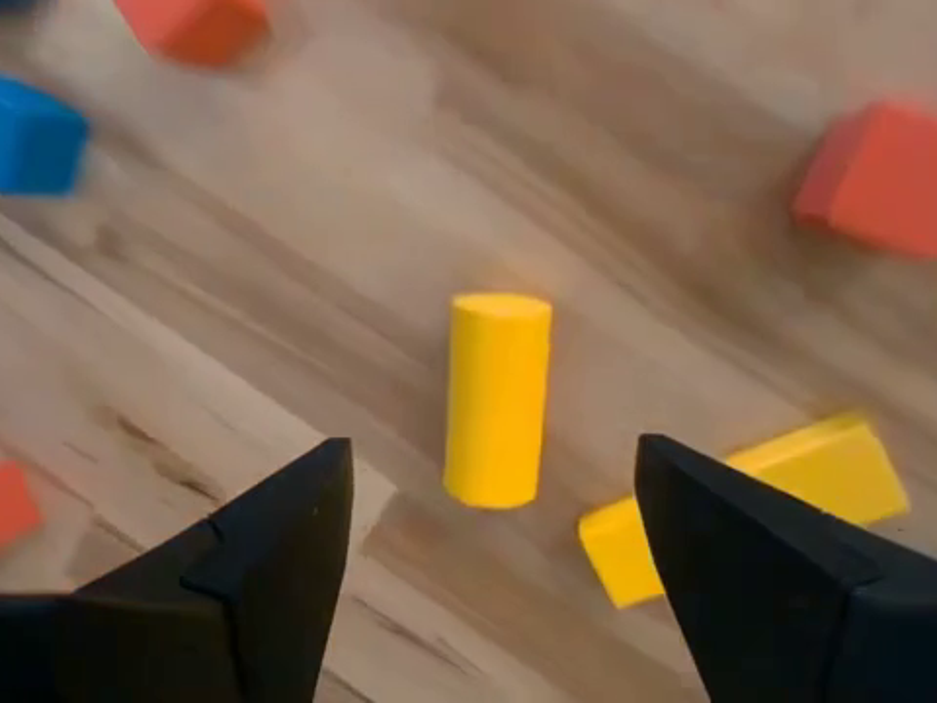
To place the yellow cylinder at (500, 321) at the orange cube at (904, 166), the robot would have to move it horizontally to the right in the image.
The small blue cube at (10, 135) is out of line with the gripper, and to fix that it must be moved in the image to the right.
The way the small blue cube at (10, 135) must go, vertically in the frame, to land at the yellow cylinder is down.
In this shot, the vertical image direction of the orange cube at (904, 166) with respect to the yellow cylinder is up.
